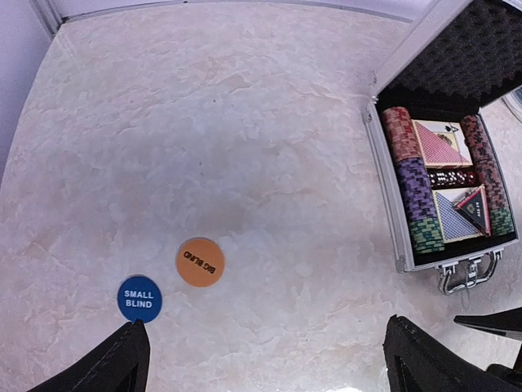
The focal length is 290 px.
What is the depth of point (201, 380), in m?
0.243
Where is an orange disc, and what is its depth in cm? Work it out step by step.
Position in the image: (200, 260)
Edges: (200, 238), (200, 287)
Size in the image = 287 - 238 = 49 px
True size: about 5.0 cm
Distance = focal length * true size / size in the image = 290 * 5.0 / 49 = 29.6 cm
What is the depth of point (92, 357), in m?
0.065
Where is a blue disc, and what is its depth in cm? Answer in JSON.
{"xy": [140, 300], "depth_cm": 26.1}
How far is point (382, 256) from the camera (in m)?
0.297
